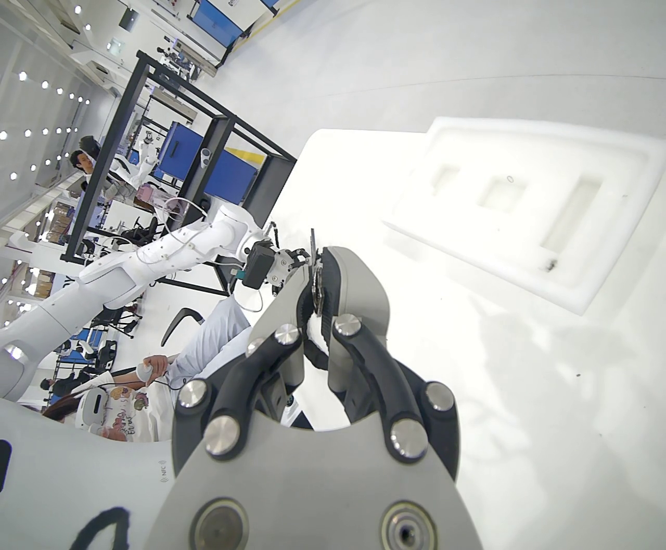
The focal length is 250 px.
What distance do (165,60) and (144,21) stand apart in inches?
33.18

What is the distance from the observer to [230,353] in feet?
2.88

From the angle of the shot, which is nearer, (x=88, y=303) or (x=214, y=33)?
(x=88, y=303)

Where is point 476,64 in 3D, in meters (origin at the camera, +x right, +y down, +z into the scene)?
(0.718, -0.955, 1.105)

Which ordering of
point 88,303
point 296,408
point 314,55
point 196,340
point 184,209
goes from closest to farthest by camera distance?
point 88,303 < point 296,408 < point 196,340 < point 184,209 < point 314,55

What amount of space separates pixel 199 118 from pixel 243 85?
37.28 inches

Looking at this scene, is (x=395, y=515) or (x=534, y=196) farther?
(x=534, y=196)

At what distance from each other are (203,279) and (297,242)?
237.5cm

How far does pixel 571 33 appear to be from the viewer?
838 millimetres

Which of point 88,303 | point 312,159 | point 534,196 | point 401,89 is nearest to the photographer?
point 534,196

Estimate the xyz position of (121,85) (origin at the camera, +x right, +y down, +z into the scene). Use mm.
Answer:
(-4105, -3620, 4647)

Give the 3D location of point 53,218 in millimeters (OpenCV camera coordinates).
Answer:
(-4888, -843, 4156)

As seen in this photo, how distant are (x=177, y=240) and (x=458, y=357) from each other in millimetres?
557

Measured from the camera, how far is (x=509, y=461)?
272 millimetres

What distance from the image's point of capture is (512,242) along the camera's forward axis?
1.011 ft

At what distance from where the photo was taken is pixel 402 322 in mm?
414

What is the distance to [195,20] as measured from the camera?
4014mm

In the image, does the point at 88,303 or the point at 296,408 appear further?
the point at 296,408

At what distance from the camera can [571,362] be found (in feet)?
0.86

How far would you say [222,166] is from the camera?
84.50 inches

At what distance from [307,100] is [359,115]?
80.4 centimetres

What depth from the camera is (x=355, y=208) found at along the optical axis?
1.837 ft

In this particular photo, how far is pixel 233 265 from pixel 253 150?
171.8 centimetres
